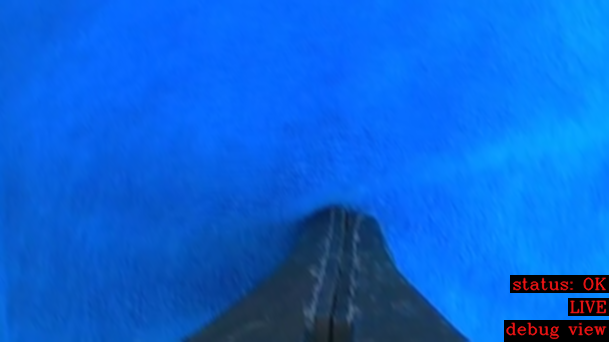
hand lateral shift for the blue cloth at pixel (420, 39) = 1.6 cm to the right
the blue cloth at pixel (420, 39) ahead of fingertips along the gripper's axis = 2.2 cm
